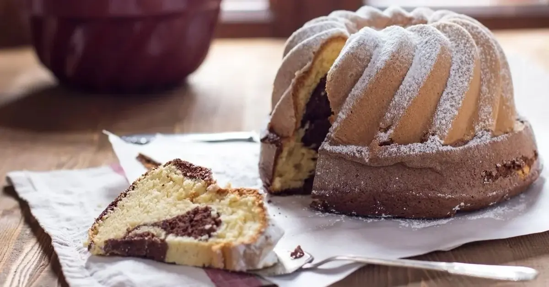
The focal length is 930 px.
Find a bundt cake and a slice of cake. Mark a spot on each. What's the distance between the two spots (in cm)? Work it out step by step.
Bundt cake: at (395, 115), depth ≈ 71.8 cm
Slice of cake: at (186, 221), depth ≈ 67.7 cm
Offset across the image ≈ 17.6 cm
Depth offset = 71.8 − 67.7 = 4.1 cm
Total distance = √(offset across the image² + depth offset²) = √(17.6² + 4.1²) = 18.1 cm
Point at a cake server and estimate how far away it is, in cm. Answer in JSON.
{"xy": [444, 267], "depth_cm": 63.3}
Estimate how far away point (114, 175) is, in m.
0.856
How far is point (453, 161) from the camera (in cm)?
71.7
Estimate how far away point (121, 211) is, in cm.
70.9
